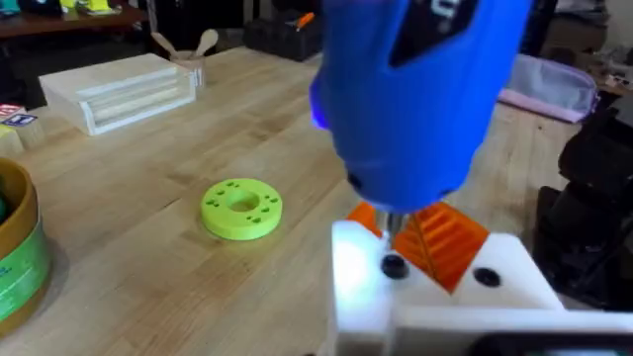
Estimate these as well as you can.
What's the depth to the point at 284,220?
42.3 cm
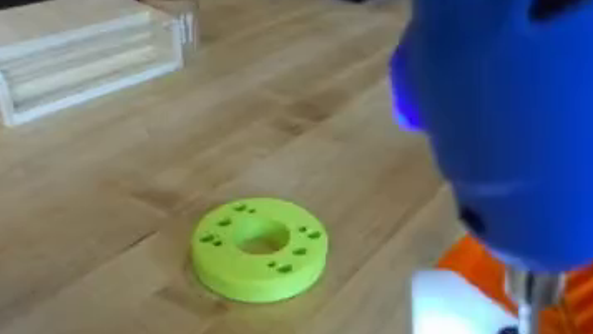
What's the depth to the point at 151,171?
51.2 cm
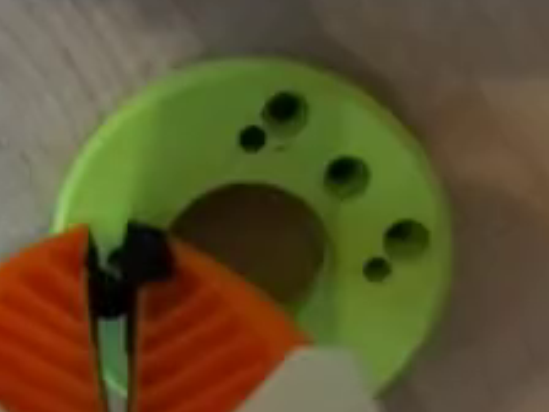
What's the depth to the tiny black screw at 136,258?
16.8 cm
